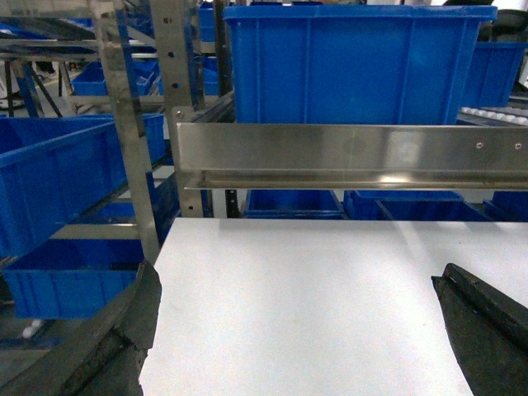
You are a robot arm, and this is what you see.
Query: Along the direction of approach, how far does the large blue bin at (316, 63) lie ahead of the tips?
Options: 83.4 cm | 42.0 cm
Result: 42.0 cm
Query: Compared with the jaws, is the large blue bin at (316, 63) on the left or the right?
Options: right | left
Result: right
